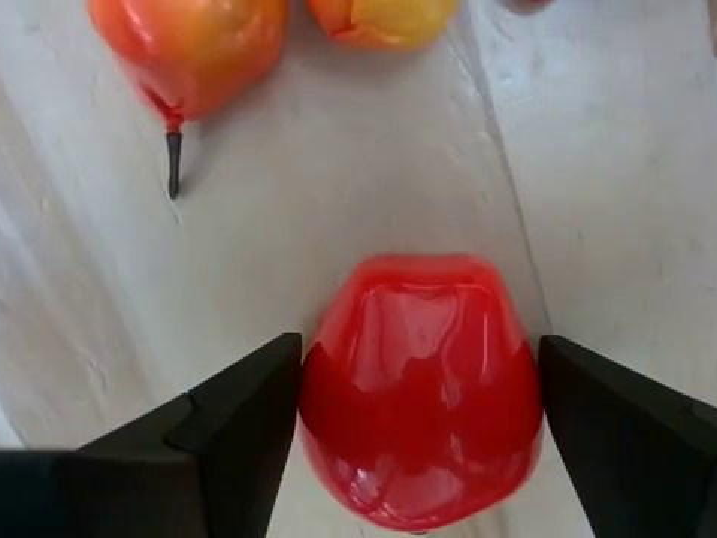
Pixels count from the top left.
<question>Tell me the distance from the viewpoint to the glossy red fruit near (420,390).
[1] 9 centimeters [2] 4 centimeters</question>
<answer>1</answer>
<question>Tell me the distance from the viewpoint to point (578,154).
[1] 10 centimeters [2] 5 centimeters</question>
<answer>1</answer>
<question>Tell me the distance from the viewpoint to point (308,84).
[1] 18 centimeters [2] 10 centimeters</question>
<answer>2</answer>
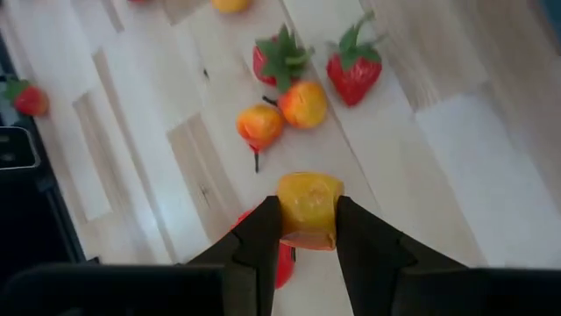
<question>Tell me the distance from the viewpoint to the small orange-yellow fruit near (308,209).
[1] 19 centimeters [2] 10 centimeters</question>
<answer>2</answer>
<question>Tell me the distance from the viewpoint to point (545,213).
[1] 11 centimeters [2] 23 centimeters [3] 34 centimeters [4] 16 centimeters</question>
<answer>4</answer>
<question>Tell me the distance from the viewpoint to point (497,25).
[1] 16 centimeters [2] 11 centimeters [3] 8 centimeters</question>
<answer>1</answer>
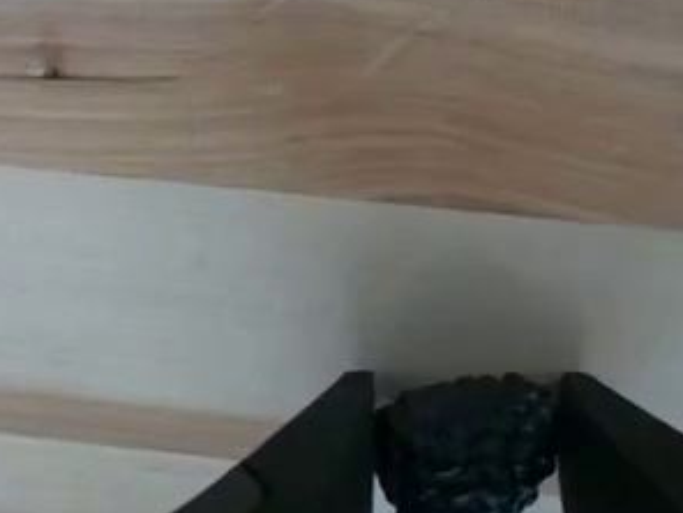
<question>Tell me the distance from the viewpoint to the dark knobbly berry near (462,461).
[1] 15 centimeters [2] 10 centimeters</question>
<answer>2</answer>
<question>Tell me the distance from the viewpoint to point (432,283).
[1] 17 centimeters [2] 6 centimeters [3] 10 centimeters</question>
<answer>3</answer>
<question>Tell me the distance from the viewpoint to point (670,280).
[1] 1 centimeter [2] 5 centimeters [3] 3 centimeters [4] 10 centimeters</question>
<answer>4</answer>
